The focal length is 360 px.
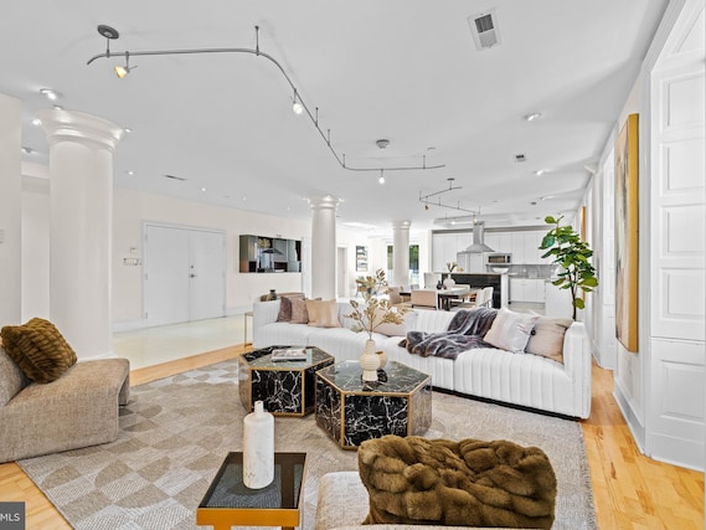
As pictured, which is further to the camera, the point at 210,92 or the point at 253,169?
the point at 253,169

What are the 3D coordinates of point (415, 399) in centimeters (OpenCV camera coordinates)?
(40, 87, 238)

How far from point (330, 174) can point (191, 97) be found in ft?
8.59

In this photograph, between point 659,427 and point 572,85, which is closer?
point 659,427

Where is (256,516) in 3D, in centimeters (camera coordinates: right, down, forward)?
(-29, 76, 108)

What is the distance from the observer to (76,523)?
1631mm

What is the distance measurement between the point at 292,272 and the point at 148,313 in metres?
4.30

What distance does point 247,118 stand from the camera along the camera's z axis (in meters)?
3.38

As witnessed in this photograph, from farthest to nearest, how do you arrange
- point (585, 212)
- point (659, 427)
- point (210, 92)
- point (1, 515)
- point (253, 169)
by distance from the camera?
point (585, 212), point (253, 169), point (210, 92), point (659, 427), point (1, 515)

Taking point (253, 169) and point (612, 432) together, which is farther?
point (253, 169)

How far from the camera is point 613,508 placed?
1906 mm

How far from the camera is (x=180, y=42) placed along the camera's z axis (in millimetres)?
2233

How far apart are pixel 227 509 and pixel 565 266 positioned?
418 centimetres

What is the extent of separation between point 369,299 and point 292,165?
2.77 metres

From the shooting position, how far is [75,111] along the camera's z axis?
3.20 meters

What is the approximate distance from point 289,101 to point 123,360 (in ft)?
8.37

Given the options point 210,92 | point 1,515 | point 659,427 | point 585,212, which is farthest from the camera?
point 585,212

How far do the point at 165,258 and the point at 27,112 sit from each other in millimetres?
4147

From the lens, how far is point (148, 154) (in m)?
4.44

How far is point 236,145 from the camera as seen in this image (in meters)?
4.13

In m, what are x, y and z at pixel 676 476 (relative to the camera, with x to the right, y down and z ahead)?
(1.87, 1.22, 2.20)

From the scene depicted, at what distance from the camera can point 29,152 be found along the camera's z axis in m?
4.38

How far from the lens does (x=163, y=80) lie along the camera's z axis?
8.79 ft
